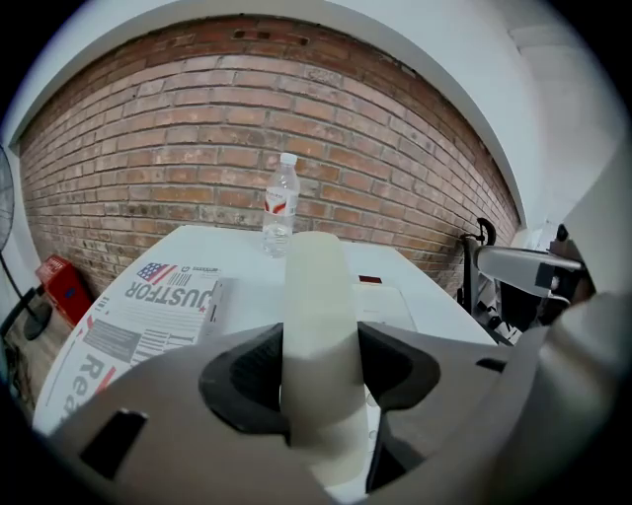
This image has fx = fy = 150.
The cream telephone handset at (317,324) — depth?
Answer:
9.3 centimetres.
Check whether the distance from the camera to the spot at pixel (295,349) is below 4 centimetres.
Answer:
No.
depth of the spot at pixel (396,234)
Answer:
59.5 centimetres.
